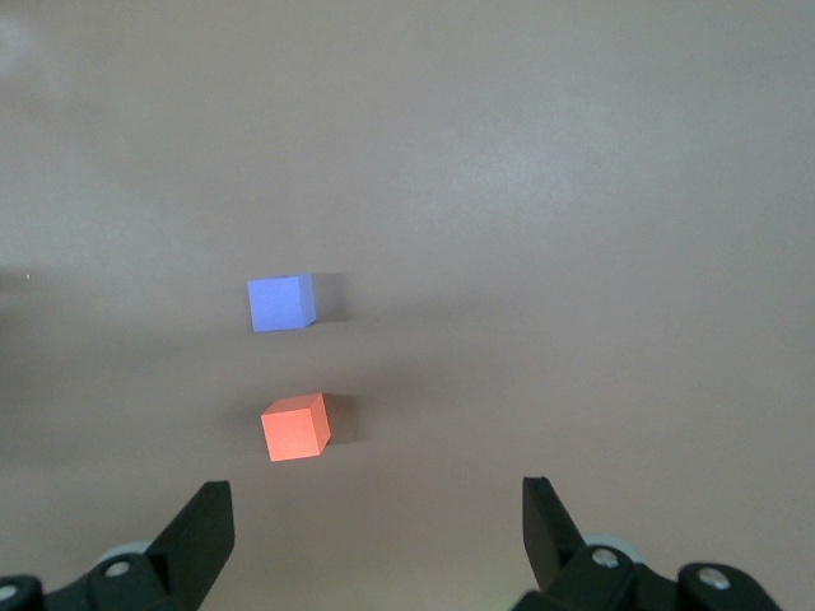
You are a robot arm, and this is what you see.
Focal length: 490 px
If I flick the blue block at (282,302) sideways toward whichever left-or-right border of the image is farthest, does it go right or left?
Right
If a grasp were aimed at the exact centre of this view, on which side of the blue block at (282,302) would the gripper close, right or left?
Right
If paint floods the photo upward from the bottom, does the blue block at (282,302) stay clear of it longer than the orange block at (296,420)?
Yes
